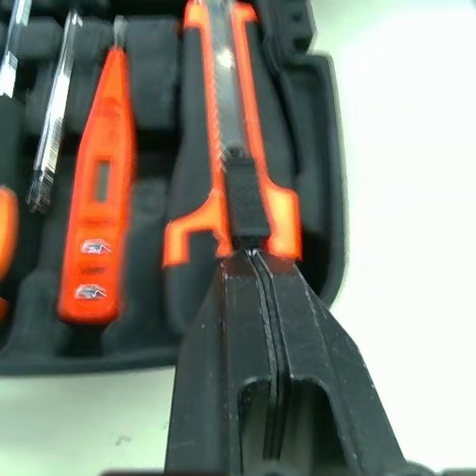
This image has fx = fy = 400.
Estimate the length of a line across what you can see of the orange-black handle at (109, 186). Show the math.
True size ≈ 1.8 cm
Edges: (74, 182), (130, 189)
Size in the image = √((130 - 74)² + (189 - 182)²) = 56 px
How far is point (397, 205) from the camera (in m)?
0.142
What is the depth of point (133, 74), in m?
0.146
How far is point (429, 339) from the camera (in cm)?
12.4
